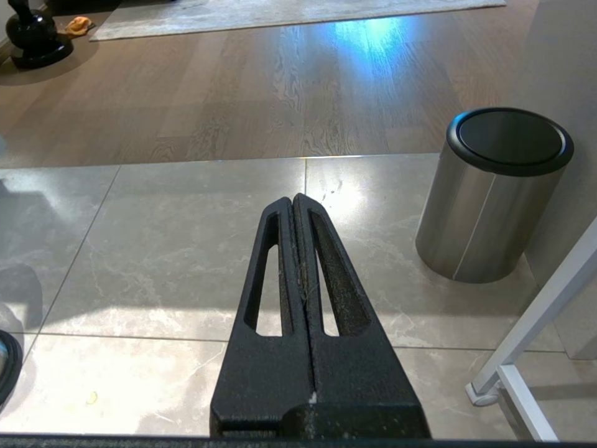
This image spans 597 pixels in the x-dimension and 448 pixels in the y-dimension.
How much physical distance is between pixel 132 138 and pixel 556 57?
116.4cm

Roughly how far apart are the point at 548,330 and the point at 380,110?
0.800 metres

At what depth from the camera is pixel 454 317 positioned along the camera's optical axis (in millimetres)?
832

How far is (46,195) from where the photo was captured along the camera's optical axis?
3.713ft

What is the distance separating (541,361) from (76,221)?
44.49 inches

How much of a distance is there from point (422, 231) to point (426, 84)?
29.08 inches

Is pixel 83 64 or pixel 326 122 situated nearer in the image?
pixel 326 122

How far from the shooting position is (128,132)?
4.356 ft

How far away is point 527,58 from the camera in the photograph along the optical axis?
37.00 inches

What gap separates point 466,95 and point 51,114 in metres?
1.477

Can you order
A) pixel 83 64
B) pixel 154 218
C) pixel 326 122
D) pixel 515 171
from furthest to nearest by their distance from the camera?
pixel 83 64 > pixel 326 122 > pixel 154 218 > pixel 515 171

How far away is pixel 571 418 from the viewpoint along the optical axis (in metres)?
0.704

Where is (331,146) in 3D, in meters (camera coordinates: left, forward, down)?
(-0.098, 1.219, -0.232)

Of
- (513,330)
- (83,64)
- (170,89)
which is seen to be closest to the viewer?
(513,330)

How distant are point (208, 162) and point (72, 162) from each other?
458mm

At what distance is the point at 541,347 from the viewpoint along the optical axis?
0.795m

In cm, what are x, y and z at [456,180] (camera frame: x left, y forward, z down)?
(-28.3, 74.5, -7.9)

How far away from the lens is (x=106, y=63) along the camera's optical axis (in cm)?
167.6

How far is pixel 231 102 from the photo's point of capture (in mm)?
1417

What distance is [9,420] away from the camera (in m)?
0.720

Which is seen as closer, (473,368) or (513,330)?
(513,330)

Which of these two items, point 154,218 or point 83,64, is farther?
point 83,64

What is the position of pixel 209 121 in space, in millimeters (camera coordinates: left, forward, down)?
(303, 1347, -349)
